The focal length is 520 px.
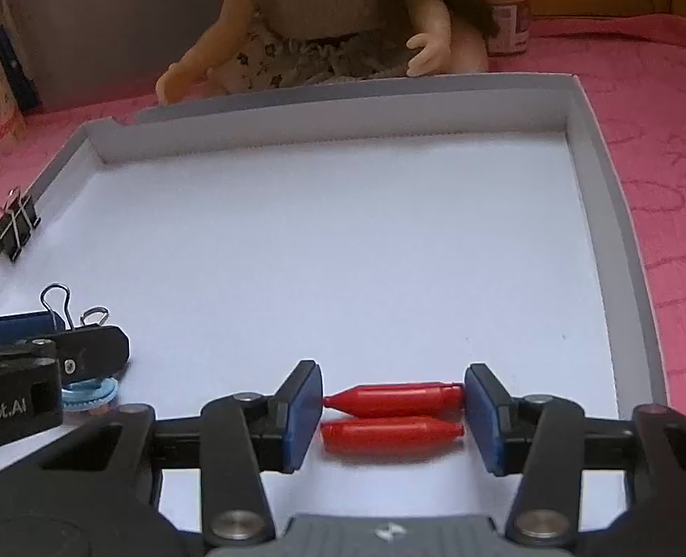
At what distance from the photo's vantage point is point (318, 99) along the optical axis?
26.3 centimetres

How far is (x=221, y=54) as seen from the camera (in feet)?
1.003

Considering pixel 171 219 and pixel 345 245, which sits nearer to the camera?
pixel 345 245

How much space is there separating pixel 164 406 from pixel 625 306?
0.173 metres

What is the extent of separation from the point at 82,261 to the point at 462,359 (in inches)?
8.01

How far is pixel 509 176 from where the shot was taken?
233 mm

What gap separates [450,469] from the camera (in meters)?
0.156

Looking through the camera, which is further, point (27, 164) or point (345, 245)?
point (27, 164)

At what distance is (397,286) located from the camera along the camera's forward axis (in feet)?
0.682

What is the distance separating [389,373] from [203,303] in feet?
0.295

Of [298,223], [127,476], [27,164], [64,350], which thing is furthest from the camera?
[27,164]

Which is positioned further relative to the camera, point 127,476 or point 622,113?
point 622,113

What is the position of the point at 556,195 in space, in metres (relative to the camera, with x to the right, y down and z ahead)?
(0.095, -0.037, 0.219)

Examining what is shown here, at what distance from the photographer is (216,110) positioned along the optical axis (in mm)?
279

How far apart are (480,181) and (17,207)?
0.251m

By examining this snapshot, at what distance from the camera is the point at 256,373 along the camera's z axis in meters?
0.196

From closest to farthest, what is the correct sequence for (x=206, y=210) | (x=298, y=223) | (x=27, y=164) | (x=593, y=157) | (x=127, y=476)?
(x=127, y=476) → (x=593, y=157) → (x=298, y=223) → (x=206, y=210) → (x=27, y=164)

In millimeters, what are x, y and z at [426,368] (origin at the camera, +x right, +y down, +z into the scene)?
(29, 32, 182)

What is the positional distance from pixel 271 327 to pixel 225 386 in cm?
3.0

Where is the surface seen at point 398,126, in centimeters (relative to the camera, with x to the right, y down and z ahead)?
(2.8, -7.9, 26.4)

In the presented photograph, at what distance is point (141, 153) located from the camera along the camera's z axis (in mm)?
309

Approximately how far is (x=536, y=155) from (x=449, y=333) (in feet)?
0.357

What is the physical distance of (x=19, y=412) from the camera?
12.1cm
